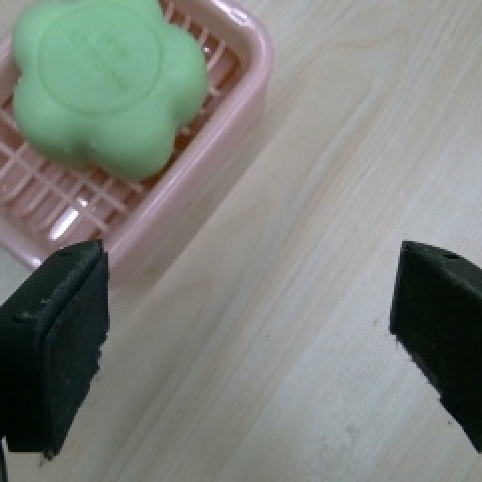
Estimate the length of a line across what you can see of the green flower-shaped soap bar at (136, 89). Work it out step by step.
Real span ≈ 6.0 cm
Edges: (17, 89), (205, 89)
Apparent span = 205 - 17 = 188 px
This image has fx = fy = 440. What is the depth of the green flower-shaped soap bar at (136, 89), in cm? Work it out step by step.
Distance from the camera = focal length × real span / apparent span = 440 × 6.0 / 188 = 14.0 cm
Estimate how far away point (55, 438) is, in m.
0.070
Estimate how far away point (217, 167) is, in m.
0.179
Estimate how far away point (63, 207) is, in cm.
16.6
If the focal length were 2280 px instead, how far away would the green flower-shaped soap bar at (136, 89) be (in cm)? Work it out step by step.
Distance from the camera = focal length × real span / apparent span = 2280 × 6.0 / 188 = 72.8 cm
